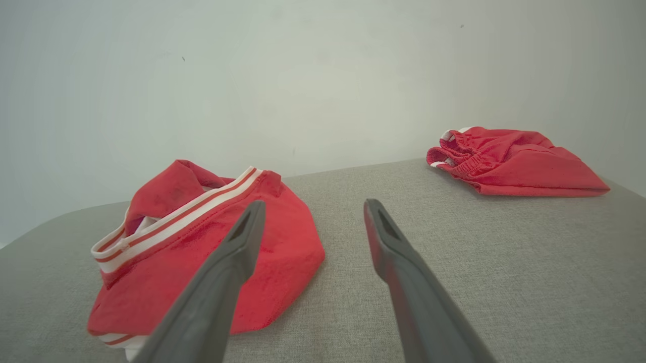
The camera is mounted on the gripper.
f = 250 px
Operator: depth of point column 276, row 100
a: 116 cm
b: 26 cm
c: 55 cm
Robot: c
Operator: From this vantage point, how far off is point column 308, row 128?
a: 108 cm
b: 58 cm
Robot: b
Operator: how far is point column 244, row 269 from point column 88, row 224 in real life
a: 50 cm
b: 103 cm
Robot: a
Operator: Need to know the nearer one: point column 466, row 42 or point column 406, row 293.
a: point column 406, row 293
b: point column 466, row 42
Robot: a
Operator: Work out whether point column 88, row 224 or point column 53, row 102 is the more distant one.
a: point column 88, row 224
b: point column 53, row 102
Robot: b
Operator: Range to point column 244, row 269?
a: 9 cm
b: 27 cm
c: 15 cm
Robot: a
